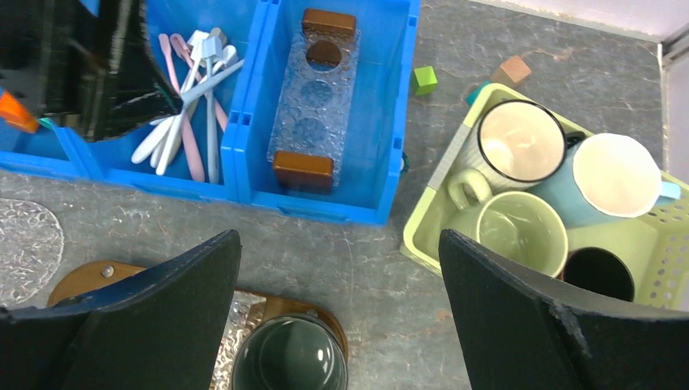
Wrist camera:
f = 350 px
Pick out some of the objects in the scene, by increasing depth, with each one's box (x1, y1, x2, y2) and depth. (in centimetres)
- light blue mug: [527, 133, 682, 228], 32.2 cm
- green mug: [232, 314, 348, 390], 33.6 cm
- brown wooden cube: [272, 151, 333, 194], 34.3 cm
- black cup: [561, 248, 635, 301], 34.6 cm
- white mug: [457, 100, 567, 193], 34.7 cm
- brown wooden tray: [47, 260, 349, 358], 35.9 cm
- brown wooden cube: [302, 9, 357, 38], 38.4 cm
- green mug: [445, 169, 568, 277], 39.5 cm
- plastic spoon: [158, 34, 205, 182], 40.2 cm
- blue plastic bin: [0, 0, 268, 202], 41.2 cm
- light green basket: [401, 84, 689, 311], 42.0 cm
- blue plastic bin: [222, 0, 419, 225], 42.0 cm
- plastic spoon: [170, 34, 228, 132], 43.0 cm
- green cube: [412, 66, 438, 96], 43.8 cm
- brown wooden cube: [491, 55, 531, 89], 44.3 cm

